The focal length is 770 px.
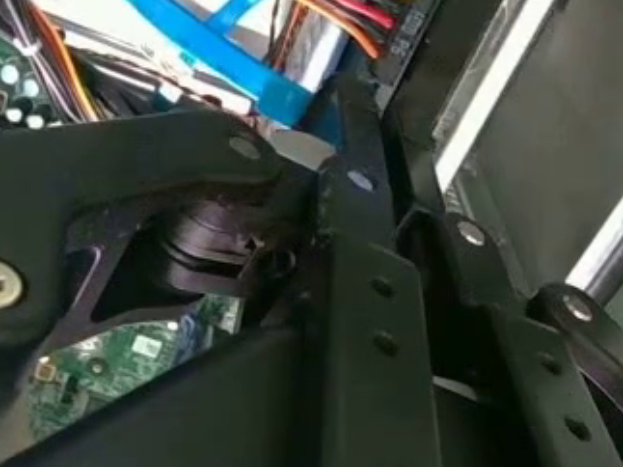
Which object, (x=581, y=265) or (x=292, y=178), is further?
(x=581, y=265)

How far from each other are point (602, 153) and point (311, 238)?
0.152m

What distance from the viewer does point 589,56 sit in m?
0.260

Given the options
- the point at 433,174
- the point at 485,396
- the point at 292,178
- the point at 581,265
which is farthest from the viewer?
the point at 581,265

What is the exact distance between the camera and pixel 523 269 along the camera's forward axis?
0.259m

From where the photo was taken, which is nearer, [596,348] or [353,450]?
[353,450]

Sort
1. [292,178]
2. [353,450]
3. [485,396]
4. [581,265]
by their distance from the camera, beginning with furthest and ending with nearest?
[581,265], [292,178], [485,396], [353,450]

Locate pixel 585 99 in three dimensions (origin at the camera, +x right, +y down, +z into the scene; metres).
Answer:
(0.092, -0.045, 0.252)

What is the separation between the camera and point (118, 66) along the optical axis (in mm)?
275

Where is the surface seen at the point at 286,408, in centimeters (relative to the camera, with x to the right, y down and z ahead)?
(-0.2, 1.7, 7.8)

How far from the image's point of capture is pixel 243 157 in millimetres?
110

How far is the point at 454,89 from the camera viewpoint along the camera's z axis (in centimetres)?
17.8

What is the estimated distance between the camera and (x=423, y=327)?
0.291 feet

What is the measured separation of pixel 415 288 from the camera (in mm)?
95

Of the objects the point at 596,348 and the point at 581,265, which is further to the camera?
the point at 581,265

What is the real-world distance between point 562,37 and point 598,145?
0.255 ft

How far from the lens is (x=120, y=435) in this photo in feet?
0.222

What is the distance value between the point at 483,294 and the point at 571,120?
167 millimetres

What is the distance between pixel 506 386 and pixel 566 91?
0.206 metres

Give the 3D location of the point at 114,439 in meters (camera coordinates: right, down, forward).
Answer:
(-0.017, 0.017, 0.067)

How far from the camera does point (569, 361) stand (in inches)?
3.78

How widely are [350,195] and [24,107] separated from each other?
249 mm

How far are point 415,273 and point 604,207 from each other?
0.134 metres
